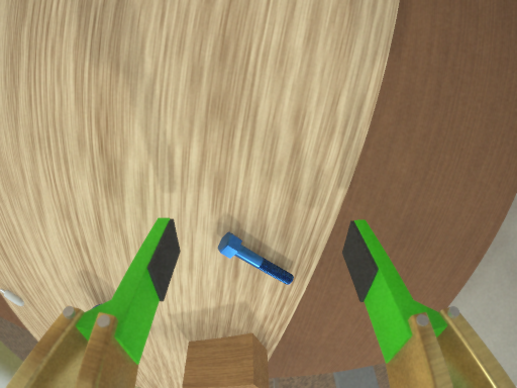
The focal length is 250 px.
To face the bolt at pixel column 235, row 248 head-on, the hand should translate 0.6 inches left and 0.6 inches down.
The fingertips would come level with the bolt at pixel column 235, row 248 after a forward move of 0.4 inches.
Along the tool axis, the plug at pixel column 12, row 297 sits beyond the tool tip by 0.3 inches.
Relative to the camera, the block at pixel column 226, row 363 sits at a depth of 7.2 inches.
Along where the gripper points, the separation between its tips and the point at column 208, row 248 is 0.8 inches.
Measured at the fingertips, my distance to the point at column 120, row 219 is 3.5 inches.
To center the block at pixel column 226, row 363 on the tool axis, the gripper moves 1.2 inches left and 5.5 inches down.
